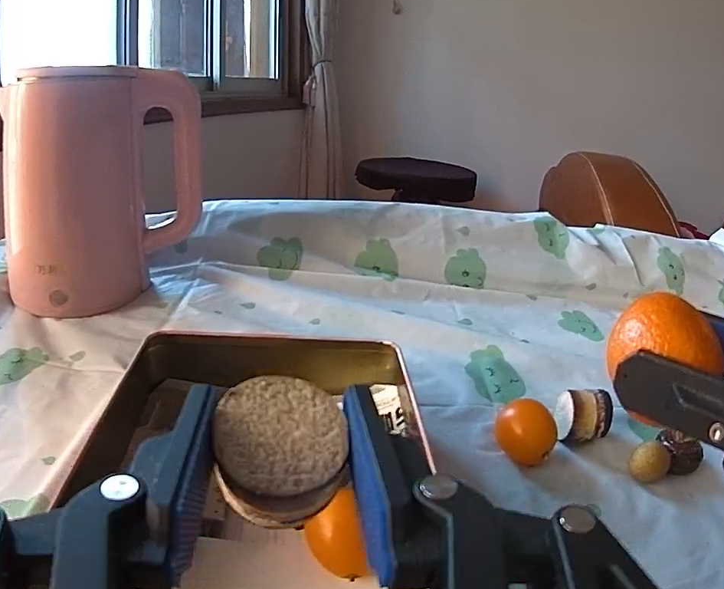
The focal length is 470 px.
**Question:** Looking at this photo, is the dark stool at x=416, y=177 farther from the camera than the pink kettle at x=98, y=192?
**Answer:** Yes

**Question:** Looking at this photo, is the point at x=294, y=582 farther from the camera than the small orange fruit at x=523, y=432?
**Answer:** No

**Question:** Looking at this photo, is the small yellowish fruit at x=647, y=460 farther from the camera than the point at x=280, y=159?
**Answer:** No

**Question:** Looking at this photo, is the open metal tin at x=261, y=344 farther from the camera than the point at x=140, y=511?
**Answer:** Yes

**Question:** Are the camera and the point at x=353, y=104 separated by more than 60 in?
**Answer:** Yes

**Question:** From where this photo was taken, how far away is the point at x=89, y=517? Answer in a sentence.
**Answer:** From where the picture was taken, the point at x=89, y=517 is about 0.062 m away.

